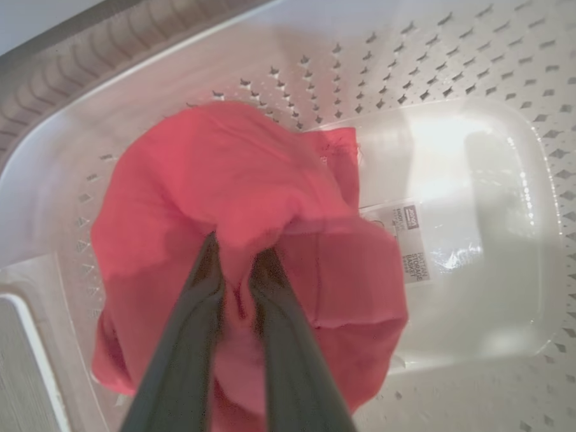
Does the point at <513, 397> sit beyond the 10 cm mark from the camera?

yes

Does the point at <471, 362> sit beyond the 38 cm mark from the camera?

no

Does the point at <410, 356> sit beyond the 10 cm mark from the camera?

yes

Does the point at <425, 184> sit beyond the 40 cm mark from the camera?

no

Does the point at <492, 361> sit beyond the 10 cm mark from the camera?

yes

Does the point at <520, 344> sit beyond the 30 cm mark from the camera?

no

